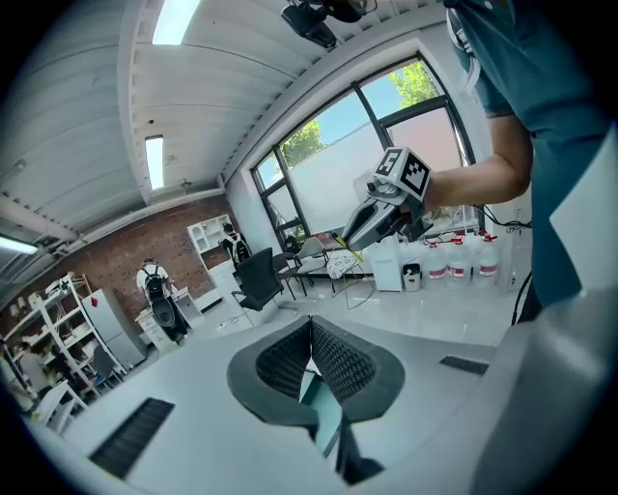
closer to viewer the spot at pixel (391,325) vs the spot at pixel (365,270): The spot at pixel (391,325)
the spot at pixel (362,165) distance from viewpoint: 2.12 metres
farther item, the spot at pixel (277,210) vs the spot at pixel (272,305): The spot at pixel (277,210)
depth gap the spot at pixel (346,194) vs the spot at pixel (399,238): 0.45 metres
the spot at pixel (362,165) distance from the spot at pixel (272,305): 2.92 metres
3D distance between the spot at pixel (277,210) and the spot at pixel (346,194): 1.89 metres
